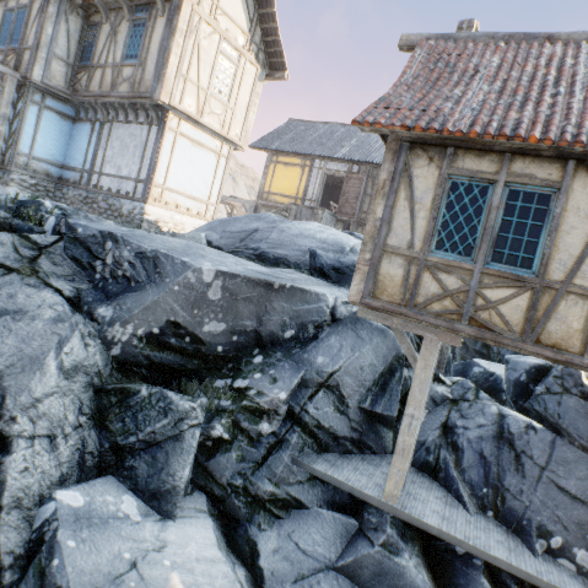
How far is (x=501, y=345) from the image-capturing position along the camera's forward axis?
5.92 meters

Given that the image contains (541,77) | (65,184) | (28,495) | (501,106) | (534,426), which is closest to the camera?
(28,495)

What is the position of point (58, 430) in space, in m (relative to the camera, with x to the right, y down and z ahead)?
(-3.34, 1.92, 5.94)

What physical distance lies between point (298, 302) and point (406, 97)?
429 cm

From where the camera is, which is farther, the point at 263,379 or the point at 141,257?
the point at 263,379

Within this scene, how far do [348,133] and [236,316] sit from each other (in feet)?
58.1

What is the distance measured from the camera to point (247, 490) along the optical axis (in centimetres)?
734

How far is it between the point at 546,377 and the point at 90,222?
10285 millimetres

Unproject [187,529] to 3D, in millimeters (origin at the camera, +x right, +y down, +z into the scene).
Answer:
(-1636, 3633, 6461)

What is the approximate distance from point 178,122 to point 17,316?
8.34 metres

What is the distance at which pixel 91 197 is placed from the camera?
13118mm

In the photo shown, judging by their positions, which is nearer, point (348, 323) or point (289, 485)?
point (289, 485)

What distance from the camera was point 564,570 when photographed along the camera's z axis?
19.5 ft

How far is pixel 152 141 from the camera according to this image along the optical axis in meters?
12.0

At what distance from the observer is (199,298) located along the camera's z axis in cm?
704

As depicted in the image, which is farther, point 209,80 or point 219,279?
point 209,80

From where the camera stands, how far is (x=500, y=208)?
5834 mm

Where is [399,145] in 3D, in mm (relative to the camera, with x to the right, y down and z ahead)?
(1838, -2585, 6557)

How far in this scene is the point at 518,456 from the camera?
7.24 m

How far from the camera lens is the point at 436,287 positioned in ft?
20.5

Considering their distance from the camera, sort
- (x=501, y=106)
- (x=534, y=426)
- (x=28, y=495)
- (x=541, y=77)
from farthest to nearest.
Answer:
(x=534, y=426)
(x=541, y=77)
(x=501, y=106)
(x=28, y=495)

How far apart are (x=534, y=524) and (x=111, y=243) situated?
8.47 meters

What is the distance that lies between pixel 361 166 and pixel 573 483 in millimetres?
16034
